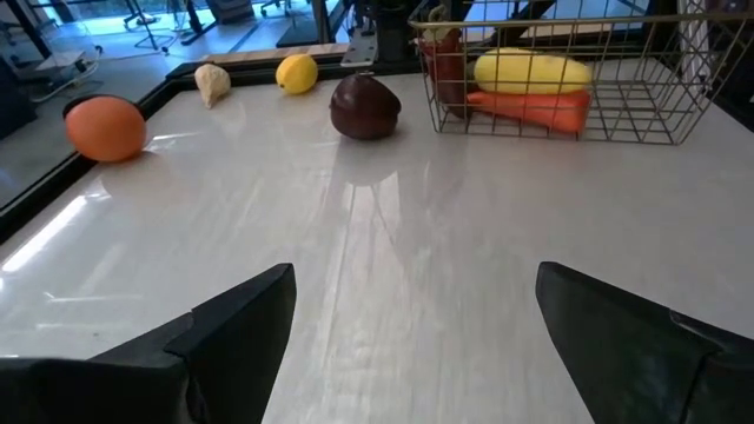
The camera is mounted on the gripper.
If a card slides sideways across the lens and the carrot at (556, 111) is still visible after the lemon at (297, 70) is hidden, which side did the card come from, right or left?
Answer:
left
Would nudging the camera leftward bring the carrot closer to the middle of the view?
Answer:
no
